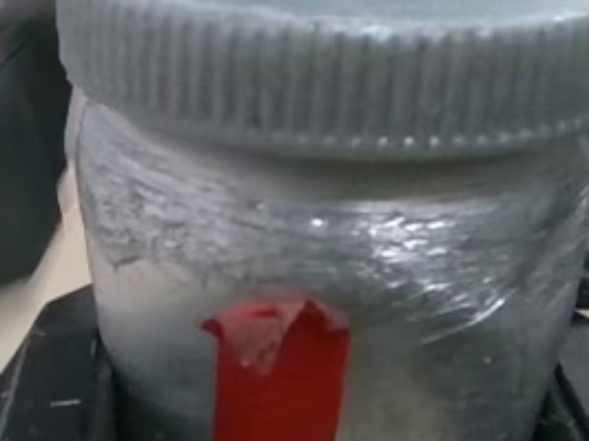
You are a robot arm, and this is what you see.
[request] How far is the surface at (523, 318) from where the picture was taken? No need to be exact. Reply in plain English.
[reply] Close to 7cm.
[request] Give me the depth of the jar located at (275, 384). No need to be exact. Reply in plain English.
[reply] 6cm, roughly.
[request] Find the distance between the surface at (138, 346) and the camera. No need to be exact. Reply in plain English.
[reply] Its depth is about 7cm.
[request] Does the gap between the lens and the surface at (355, 304) exceed 3cm?
[reply] yes
